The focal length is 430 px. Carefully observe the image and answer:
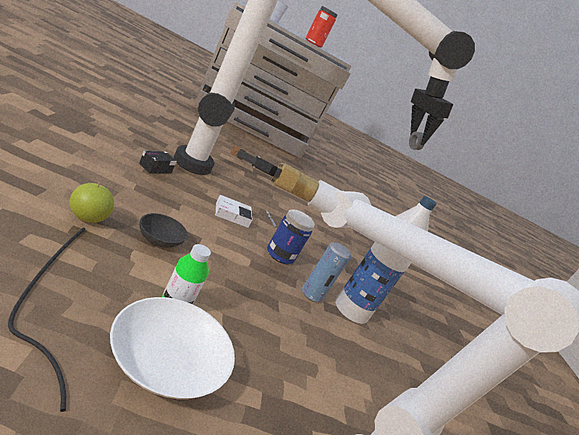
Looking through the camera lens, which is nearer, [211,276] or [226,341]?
[226,341]

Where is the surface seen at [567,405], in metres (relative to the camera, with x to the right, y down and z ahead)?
(0.720, 0.486, 1.107)

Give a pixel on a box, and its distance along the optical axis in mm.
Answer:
[157, 162], 1070 mm

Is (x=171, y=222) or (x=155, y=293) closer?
(x=155, y=293)

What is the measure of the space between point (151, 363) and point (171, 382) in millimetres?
40

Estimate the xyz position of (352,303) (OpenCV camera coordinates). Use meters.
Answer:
(0.139, 0.189, 0.942)

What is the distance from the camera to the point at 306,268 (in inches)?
41.46

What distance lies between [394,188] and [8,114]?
1.702 meters

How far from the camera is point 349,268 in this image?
1.167 m

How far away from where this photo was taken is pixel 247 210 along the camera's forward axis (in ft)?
3.617

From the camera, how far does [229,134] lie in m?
1.645

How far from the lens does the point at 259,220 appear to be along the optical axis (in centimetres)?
114.9

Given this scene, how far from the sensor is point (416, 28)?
40.93 inches

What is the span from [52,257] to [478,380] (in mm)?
635

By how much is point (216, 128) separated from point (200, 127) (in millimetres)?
43

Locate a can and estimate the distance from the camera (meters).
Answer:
[326, 272], 0.906 meters

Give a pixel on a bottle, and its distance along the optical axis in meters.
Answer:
(189, 275), 0.678 meters

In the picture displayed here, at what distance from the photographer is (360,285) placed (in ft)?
3.044

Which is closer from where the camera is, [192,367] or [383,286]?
[192,367]

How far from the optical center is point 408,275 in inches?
52.25
